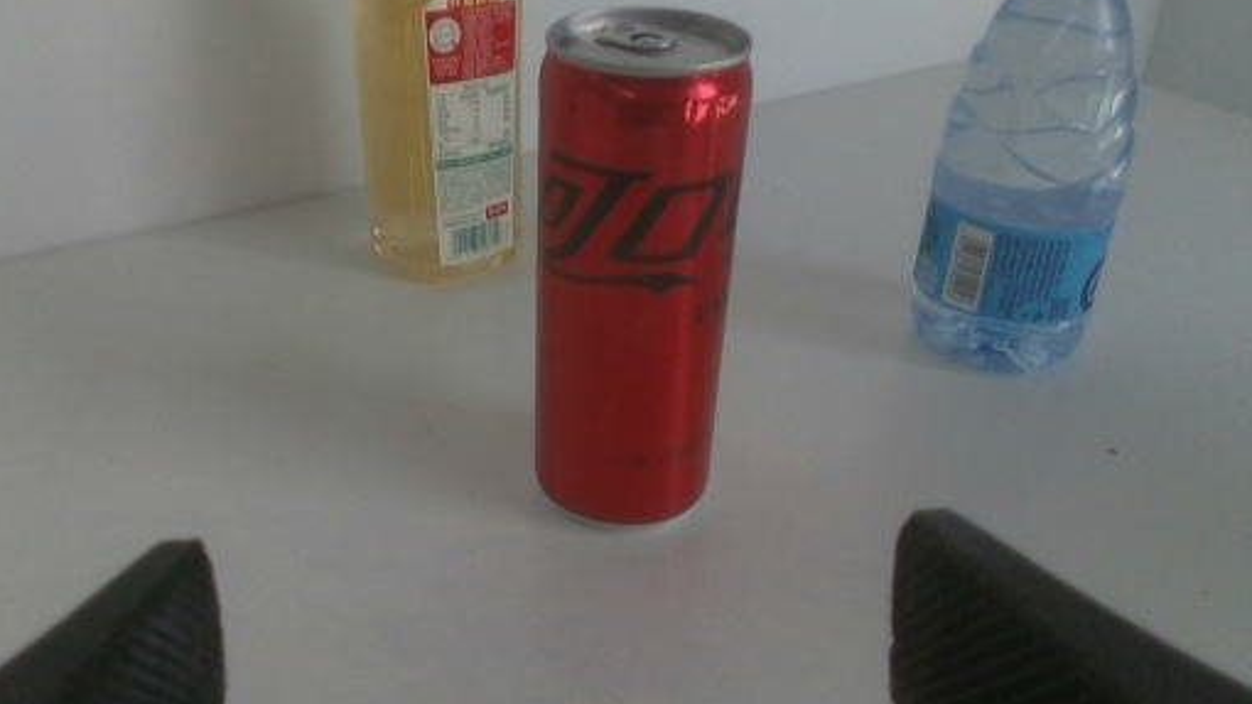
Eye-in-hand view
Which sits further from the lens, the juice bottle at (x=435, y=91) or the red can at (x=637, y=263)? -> The juice bottle is further away.
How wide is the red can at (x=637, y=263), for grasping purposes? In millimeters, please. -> Probably around 54mm.
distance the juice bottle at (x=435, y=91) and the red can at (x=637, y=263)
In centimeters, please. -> Straight line: 18.3cm.
